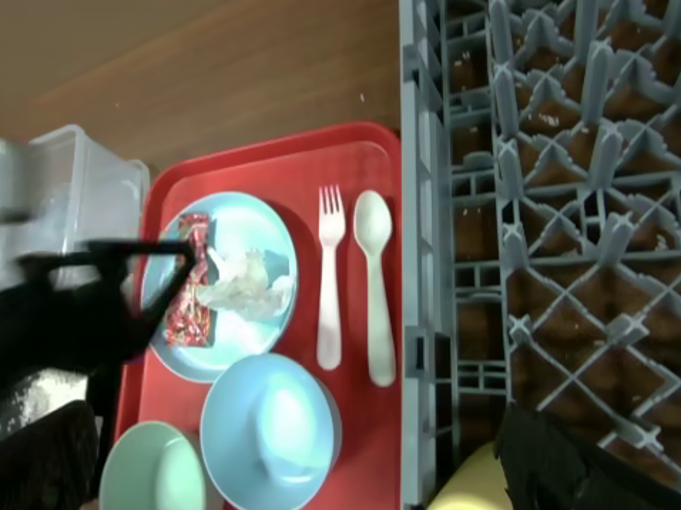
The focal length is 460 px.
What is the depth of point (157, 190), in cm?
52.6
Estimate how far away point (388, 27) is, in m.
0.446
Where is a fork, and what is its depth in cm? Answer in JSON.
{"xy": [332, 221], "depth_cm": 41.0}
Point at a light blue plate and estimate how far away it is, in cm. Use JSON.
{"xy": [247, 222], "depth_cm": 46.1}
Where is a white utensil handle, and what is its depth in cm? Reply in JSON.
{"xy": [328, 315], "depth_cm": 39.0}
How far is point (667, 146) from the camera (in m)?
0.302
